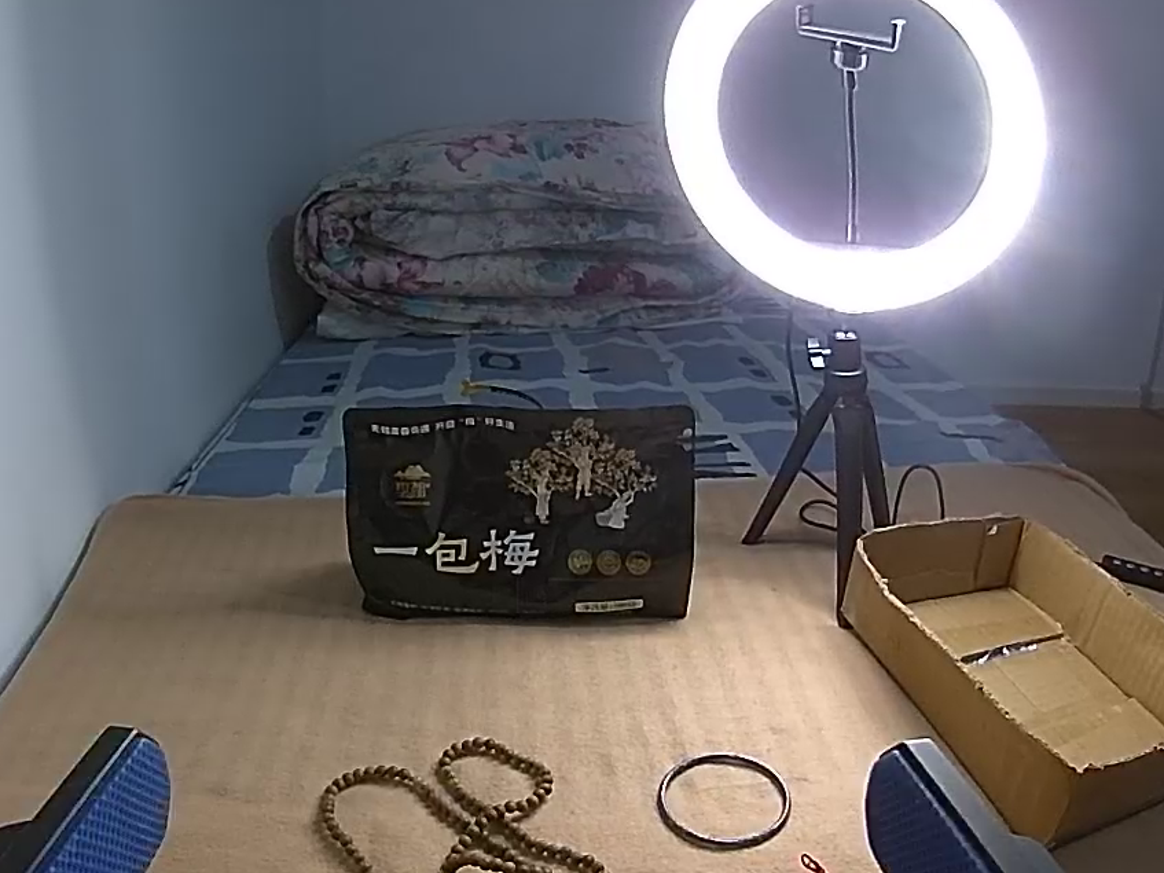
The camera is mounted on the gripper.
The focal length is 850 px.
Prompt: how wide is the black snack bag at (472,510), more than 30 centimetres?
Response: nope

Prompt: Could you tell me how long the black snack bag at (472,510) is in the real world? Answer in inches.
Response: 9.2 inches

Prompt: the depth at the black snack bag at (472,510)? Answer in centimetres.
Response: 57.0 centimetres

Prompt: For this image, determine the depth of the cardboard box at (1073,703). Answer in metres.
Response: 0.449 metres

